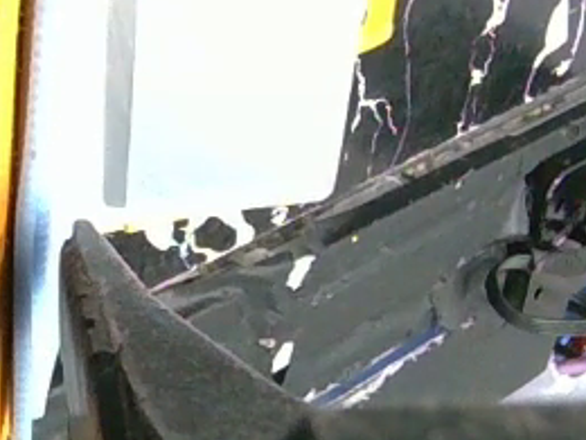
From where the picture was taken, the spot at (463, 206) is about 365 mm away.
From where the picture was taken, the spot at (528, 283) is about 412 mm away.
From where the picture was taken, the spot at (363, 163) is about 306 mm away.
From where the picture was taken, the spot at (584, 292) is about 462 mm away.
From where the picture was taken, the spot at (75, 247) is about 125 mm away.
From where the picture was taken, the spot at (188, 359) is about 91 mm away.
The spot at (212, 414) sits 78 mm from the camera.
